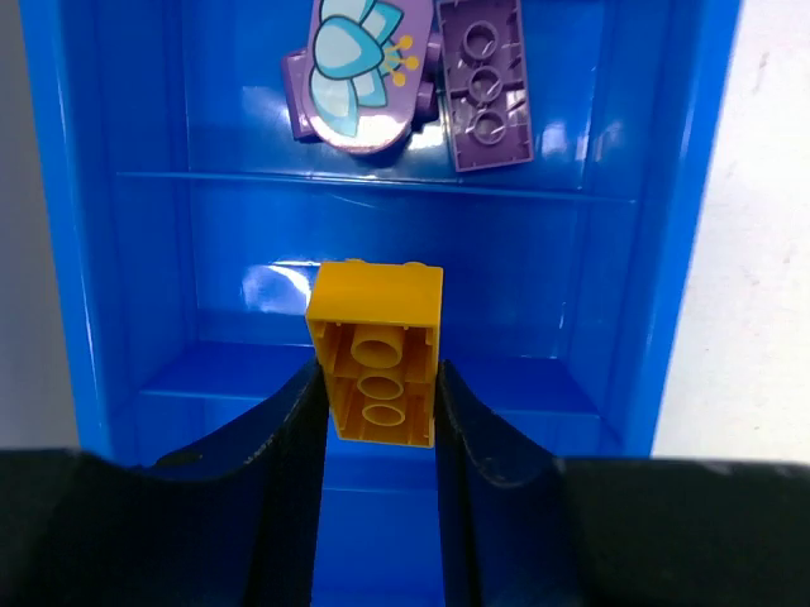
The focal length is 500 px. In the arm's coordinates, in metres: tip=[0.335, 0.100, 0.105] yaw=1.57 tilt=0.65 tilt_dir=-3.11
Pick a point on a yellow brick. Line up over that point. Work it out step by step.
Yellow brick: at (376, 352)
Where the gripper would land: (383, 365)
Error right in the picture ~ -0.001 m
Error up in the picture ~ 0.009 m
Picture right, in the arm's axes = (cos(yaw), sin(yaw)) = (cos(1.57), sin(1.57)) = (0.001, 1.000)
Picture up, in the arm's axes = (-sin(yaw), cos(yaw)) = (-1.000, 0.001)
Move = error right * picture right + error up * picture up = -0.001 * (0.001, 1.000) + 0.009 * (-1.000, 0.001) = (-0.009, -0.001) m
Goal = tip + move = (0.335, 0.100) + (-0.009, -0.001) = (0.326, 0.099) m
Length of the move = sqrt((-0.009)**2 + (-0.001)**2) = 0.009 m
Already lined up (within 0.02 m)? 0.009 < 0.02, so yes
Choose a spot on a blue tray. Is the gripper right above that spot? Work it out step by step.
Blue tray: at (680, 190)
Where the gripper would land: (383, 365)
Error right in the picture ~ 0.087 m
Error up in the picture ~ 0.052 m
Picture right, in the arm's axes = (cos(yaw), sin(yaw)) = (cos(1.57), sin(1.57)) = (0.001, 1.000)
Picture up, in the arm's axes = (-sin(yaw), cos(yaw)) = (-1.000, 0.001)
Move = error right * picture right + error up * picture up = 0.087 * (0.001, 1.000) + 0.052 * (-1.000, 0.001) = (-0.052, 0.087) m
Goal = tip + move = (0.335, 0.100) + (-0.052, 0.087) = (0.283, 0.187) m
Length of the move = sqrt((-0.052)**2 + 0.087**2) = 0.101 m
Lined up (within 0.02 m)? 0.101 >= 0.02, so no
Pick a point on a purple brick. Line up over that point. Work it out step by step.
Purple brick: at (481, 82)
Where the gripper would land: (383, 365)
Error right in the picture ~ 0.034 m
Error up in the picture ~ 0.094 m
Picture right, in the arm's axes = (cos(yaw), sin(yaw)) = (cos(1.57), sin(1.57)) = (0.001, 1.000)
Picture up, in the arm's axes = (-sin(yaw), cos(yaw)) = (-1.000, 0.001)
Move = error right * picture right + error up * picture up = 0.034 * (0.001, 1.000) + 0.094 * (-1.000, 0.001) = (-0.094, 0.034) m
Goal = tip + move = (0.335, 0.100) + (-0.094, 0.034) = (0.241, 0.134) m
Length of the move = sqrt((-0.094)**2 + 0.034**2) = 0.100 m
Already lined up (within 0.02 m)? 0.100 >= 0.02, so no
